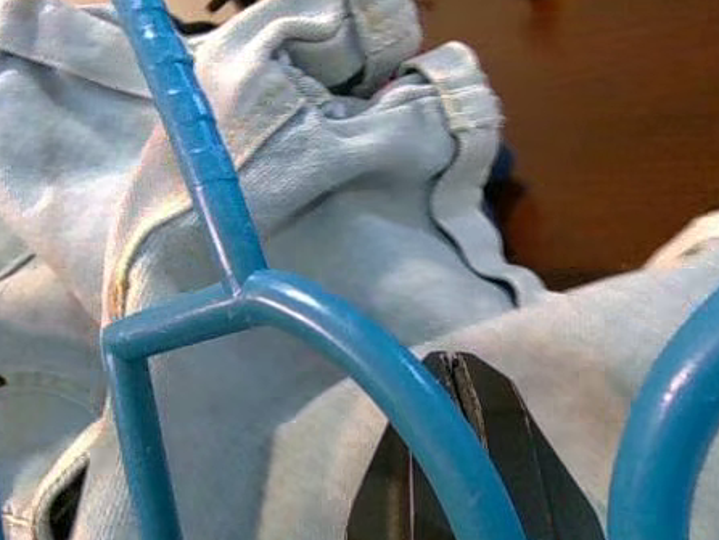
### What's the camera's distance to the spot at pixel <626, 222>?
The spot at pixel <626, 222> sits 24.0 centimeters from the camera.

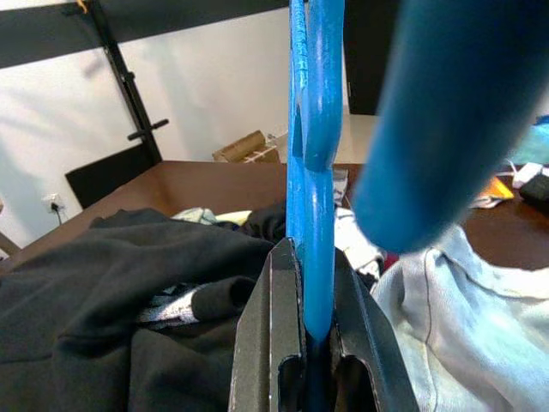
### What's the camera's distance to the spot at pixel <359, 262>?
The spot at pixel <359, 262> sits 27.5 centimeters from the camera.

